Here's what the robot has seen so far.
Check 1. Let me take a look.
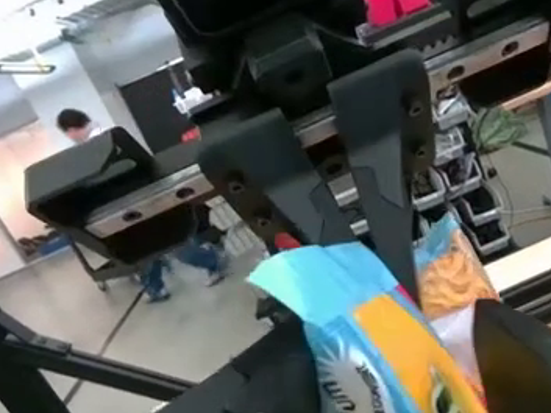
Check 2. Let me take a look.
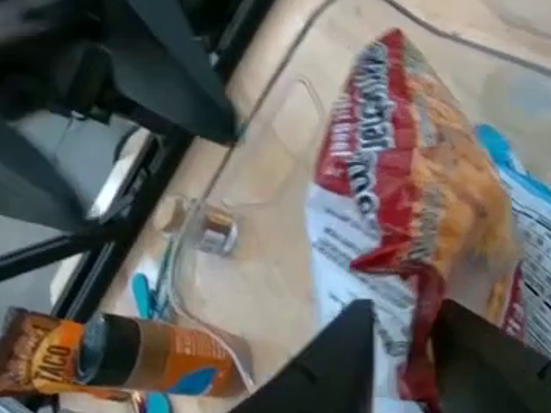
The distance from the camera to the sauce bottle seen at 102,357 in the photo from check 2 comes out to 31 cm.
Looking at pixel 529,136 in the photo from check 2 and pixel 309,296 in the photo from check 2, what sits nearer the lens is pixel 529,136 in the photo from check 2.
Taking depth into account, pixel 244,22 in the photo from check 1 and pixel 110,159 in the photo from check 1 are 6 cm apart.
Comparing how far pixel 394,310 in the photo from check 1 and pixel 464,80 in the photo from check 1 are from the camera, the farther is pixel 464,80 in the photo from check 1.
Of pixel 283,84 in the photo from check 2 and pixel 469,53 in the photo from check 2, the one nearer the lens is pixel 469,53 in the photo from check 2.
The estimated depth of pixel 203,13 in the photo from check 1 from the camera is 15 cm.
